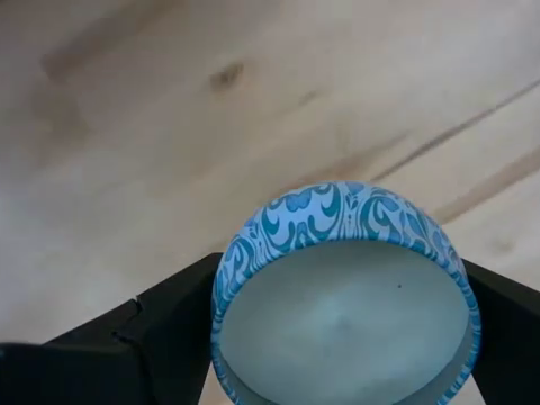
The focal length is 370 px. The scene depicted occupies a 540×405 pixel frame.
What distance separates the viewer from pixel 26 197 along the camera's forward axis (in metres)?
0.18

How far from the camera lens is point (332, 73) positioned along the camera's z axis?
0.17 m

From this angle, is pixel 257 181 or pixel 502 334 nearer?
pixel 502 334

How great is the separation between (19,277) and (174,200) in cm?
9.0

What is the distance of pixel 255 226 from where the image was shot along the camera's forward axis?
77 millimetres

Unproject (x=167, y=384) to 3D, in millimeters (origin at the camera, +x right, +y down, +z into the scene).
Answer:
(-19, 34, 70)

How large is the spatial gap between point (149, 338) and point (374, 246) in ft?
0.15

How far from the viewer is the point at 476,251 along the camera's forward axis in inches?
8.00

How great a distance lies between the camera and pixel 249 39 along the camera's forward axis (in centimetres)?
16.9

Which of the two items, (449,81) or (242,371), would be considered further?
(449,81)

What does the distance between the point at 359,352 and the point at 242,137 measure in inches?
4.93

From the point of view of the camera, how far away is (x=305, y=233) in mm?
67

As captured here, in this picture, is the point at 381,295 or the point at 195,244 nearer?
the point at 381,295

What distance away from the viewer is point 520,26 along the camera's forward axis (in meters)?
0.17

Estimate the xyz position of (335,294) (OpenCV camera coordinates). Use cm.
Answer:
(1.4, 1.9, 7.5)

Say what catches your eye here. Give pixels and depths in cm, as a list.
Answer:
- outer wall (226, 298): 7.5 cm
- small round blue-patterned cup (344, 304): 7.5 cm

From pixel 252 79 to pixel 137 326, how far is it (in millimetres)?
136

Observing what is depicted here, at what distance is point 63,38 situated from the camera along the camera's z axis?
0.17 m
